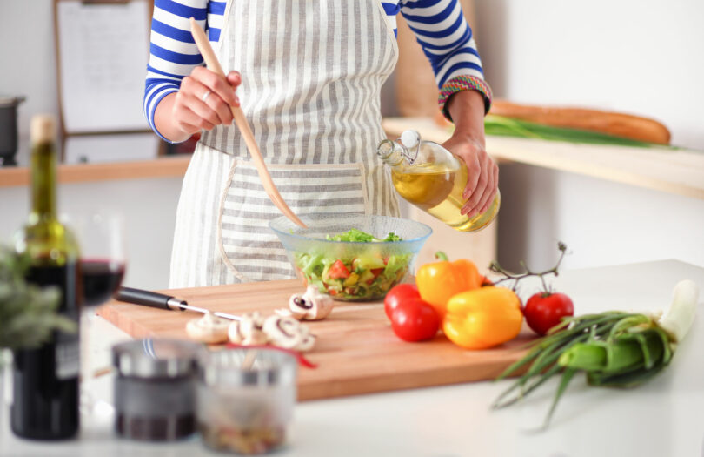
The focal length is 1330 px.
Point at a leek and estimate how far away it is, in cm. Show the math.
Pixel: (554, 133)
Edges: (484, 123), (667, 147)
Span in pixels = sqrt((667 - 484)**2 + (147 - 123)**2) = 185 px
Physical span ~ 38.4 cm
Distance = focal length * physical span / span in pixels = 1330 * 38.4 / 185 = 276.1 cm
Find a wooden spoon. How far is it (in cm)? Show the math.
Pixel: (242, 125)
Edges: (190, 19), (302, 226)
Span in pixels = sqrt((302 - 190)**2 + (226 - 19)**2) = 235 px
Physical span ~ 28.8 cm
Distance = focal length * physical span / span in pixels = 1330 * 28.8 / 235 = 163.0 cm
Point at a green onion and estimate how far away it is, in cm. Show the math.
Pixel: (604, 348)
Edges: (493, 406), (694, 312)
Span in pixels = sqrt((694 - 493)**2 + (406 - 312)**2) = 222 px
Physical span ~ 23.8 cm
Distance = focal length * physical span / span in pixels = 1330 * 23.8 / 222 = 142.6 cm
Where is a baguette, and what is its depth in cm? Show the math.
Pixel: (587, 120)
Edges: (491, 106), (668, 132)
Span in pixels = sqrt((668 - 491)**2 + (132 - 106)**2) = 179 px
Physical span ~ 36.0 cm
Distance = focal length * physical span / span in pixels = 1330 * 36.0 / 179 = 267.5 cm
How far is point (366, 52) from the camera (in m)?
1.904
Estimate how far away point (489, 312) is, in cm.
145.6
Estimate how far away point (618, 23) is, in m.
2.745
